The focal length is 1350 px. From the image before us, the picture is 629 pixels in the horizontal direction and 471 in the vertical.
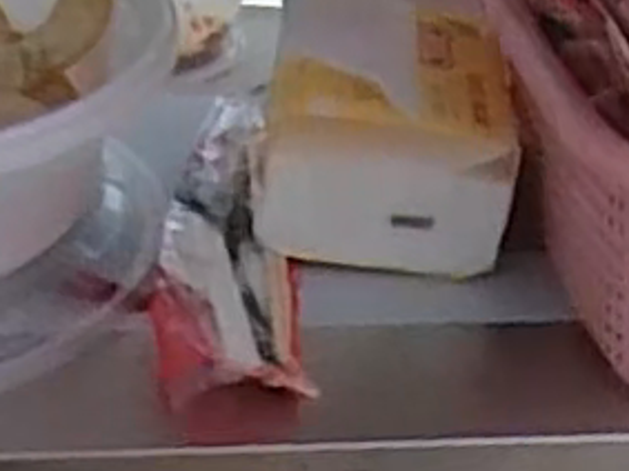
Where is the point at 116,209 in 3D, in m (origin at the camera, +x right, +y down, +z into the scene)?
(-0.072, -0.009, 0.500)

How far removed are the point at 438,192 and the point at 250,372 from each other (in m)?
0.11

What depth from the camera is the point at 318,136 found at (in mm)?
469

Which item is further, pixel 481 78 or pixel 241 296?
pixel 481 78

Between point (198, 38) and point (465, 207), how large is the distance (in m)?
0.43

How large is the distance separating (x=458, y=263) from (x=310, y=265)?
2.15 inches

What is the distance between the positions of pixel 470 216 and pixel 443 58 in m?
0.07

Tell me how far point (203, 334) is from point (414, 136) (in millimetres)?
106

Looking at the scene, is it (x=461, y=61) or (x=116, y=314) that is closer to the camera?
(x=116, y=314)

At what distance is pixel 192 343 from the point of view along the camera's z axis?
422 mm

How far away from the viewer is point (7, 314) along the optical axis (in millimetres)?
445

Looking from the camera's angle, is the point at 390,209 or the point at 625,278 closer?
the point at 625,278

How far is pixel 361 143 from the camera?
472 mm

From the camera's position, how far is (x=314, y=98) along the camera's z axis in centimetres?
46.3

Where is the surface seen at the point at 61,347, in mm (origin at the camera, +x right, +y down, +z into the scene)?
(-84, 37, 454)

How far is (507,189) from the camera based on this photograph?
1.570 ft

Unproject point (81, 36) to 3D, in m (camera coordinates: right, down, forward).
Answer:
(-0.085, -0.073, 0.505)

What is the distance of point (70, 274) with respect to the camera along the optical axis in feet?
1.52

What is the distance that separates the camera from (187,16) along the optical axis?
0.87m

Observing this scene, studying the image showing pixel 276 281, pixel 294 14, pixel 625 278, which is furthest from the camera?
pixel 294 14

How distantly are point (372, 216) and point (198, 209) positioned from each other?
2.45 inches

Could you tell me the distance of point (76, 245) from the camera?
0.47 meters

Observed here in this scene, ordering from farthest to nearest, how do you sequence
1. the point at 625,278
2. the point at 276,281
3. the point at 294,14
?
1. the point at 294,14
2. the point at 276,281
3. the point at 625,278
